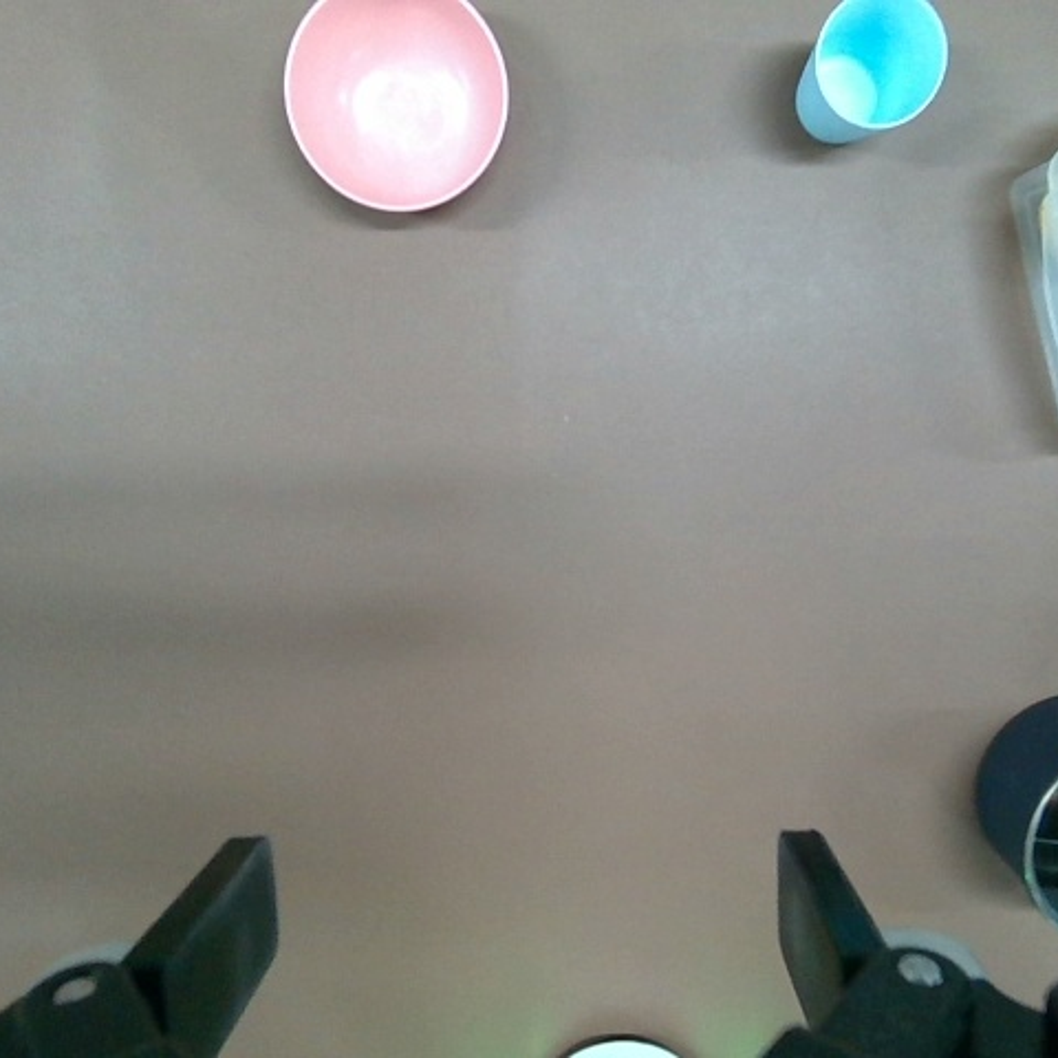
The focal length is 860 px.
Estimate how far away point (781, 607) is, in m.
0.64
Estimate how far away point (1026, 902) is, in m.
0.70
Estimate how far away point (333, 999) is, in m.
0.70
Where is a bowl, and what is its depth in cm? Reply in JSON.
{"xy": [393, 82], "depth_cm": 54.8}
